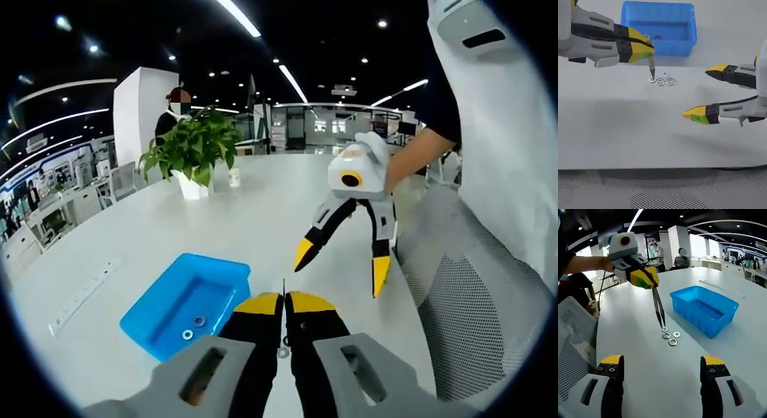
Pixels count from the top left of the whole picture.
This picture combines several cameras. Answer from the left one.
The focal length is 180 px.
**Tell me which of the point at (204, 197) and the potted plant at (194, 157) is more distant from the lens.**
point at (204, 197)

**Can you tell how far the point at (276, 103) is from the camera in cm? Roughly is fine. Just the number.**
502

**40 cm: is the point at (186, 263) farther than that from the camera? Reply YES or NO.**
NO

